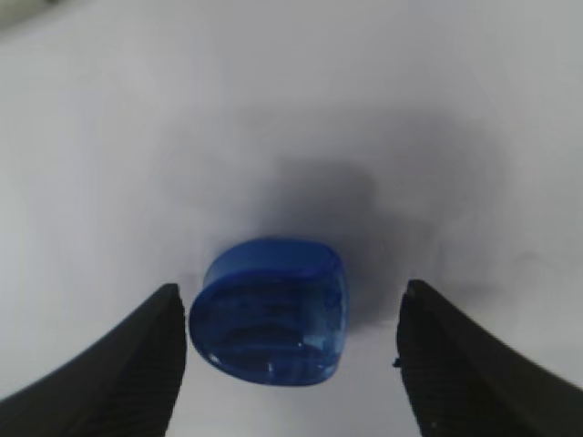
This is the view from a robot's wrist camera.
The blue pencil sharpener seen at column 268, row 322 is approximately 40mm in width.
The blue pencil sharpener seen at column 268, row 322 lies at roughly 117mm from the camera.
